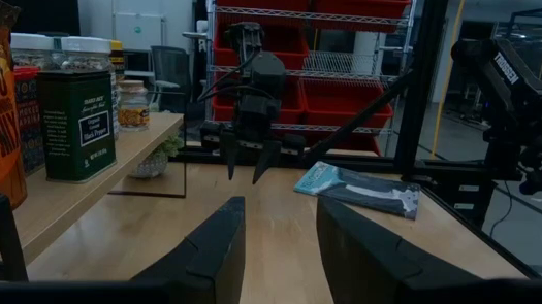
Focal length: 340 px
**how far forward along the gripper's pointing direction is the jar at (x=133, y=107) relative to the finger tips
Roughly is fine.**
About 0.30 metres along the axis.

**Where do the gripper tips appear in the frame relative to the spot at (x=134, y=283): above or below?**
The gripper tips appear above the spot at (x=134, y=283) in the frame.

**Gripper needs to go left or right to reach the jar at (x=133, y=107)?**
Left, judging by the image.

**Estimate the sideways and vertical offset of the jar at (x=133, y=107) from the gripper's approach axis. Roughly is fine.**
It's 0.16 metres left and 0.03 metres down.

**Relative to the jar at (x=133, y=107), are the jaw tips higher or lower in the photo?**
The jaw tips are lower in the photo.

